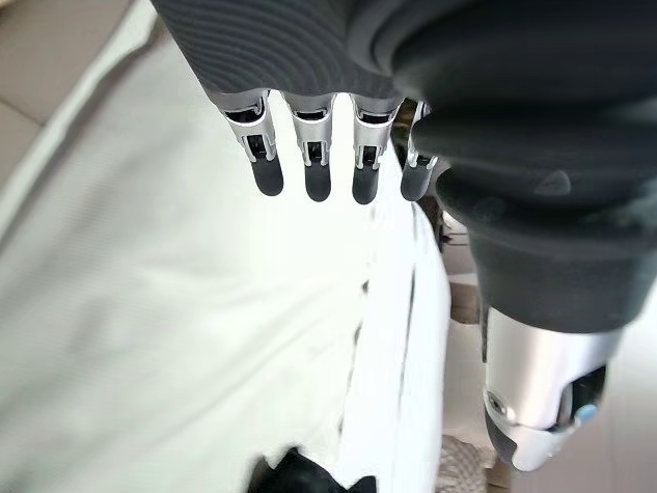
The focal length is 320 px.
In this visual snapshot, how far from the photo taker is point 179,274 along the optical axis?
309 mm

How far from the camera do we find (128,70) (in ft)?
1.321

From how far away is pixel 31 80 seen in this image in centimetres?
34.5

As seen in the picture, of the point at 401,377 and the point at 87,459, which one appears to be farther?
the point at 401,377

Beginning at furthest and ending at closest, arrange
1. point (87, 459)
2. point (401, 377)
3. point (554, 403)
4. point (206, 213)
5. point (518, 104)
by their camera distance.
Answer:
point (401, 377), point (206, 213), point (87, 459), point (554, 403), point (518, 104)

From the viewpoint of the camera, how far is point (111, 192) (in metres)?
0.322

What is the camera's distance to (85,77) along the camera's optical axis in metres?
0.379

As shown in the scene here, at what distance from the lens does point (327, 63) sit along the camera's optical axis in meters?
0.072

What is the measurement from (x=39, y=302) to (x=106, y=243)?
0.070m

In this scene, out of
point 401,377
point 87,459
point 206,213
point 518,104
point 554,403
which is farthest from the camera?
point 401,377

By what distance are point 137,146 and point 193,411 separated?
0.269 m

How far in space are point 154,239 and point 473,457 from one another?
1689 mm

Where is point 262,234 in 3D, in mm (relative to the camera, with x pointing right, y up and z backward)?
(-77, 14, -376)

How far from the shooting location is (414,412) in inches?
34.34

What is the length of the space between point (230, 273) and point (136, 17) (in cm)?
36.1

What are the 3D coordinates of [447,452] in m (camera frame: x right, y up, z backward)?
(0.537, -0.927, -1.403)

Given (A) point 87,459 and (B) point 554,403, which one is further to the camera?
(A) point 87,459

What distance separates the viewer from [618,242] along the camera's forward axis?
0.050 m

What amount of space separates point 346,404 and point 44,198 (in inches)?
19.23

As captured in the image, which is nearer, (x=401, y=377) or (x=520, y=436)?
(x=520, y=436)

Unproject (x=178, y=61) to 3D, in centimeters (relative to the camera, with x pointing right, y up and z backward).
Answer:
(-17.3, 21.2, -38.7)

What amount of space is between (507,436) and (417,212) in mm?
996

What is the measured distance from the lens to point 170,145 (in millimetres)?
346
